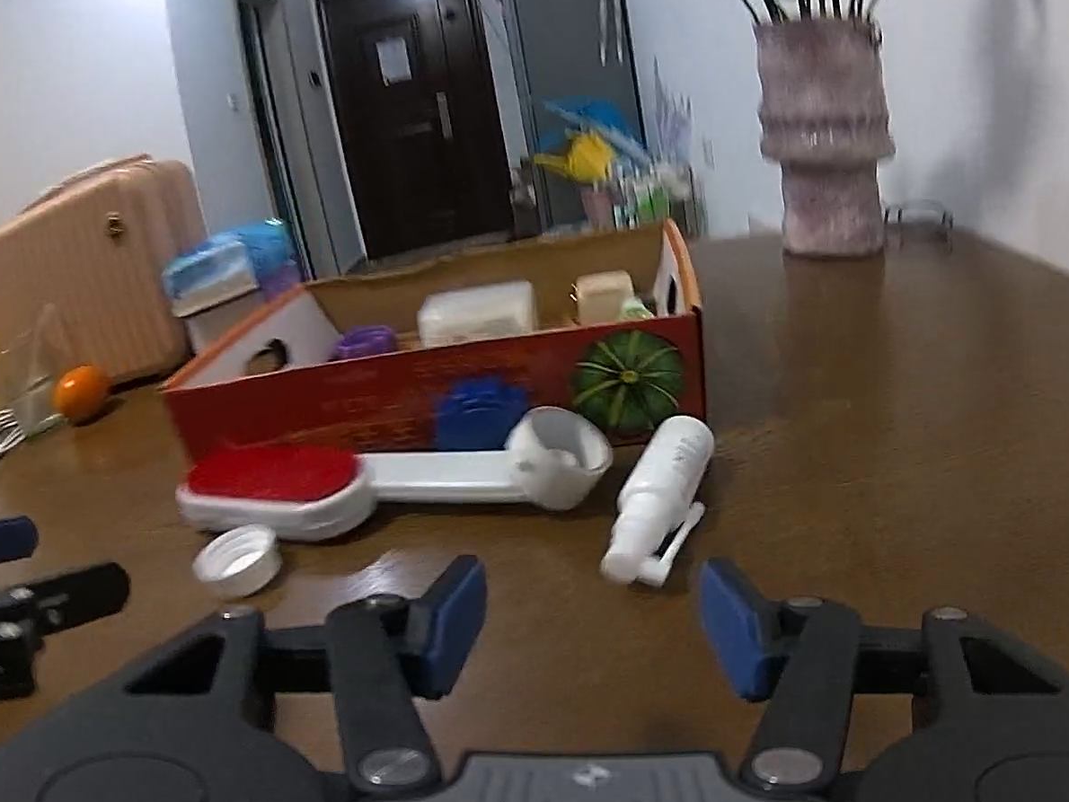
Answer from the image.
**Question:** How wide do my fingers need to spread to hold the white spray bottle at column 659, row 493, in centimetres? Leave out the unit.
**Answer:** 3.5

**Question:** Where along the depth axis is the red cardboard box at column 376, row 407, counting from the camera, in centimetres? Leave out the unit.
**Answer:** 34.0

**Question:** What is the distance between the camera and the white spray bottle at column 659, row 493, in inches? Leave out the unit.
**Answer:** 10.4

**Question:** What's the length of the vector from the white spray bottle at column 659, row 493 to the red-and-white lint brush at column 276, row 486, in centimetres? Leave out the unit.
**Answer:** 19.2

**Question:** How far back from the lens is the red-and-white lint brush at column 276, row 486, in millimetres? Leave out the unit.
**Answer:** 309

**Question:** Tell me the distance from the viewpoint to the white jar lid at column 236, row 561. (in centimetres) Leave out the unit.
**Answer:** 27.5

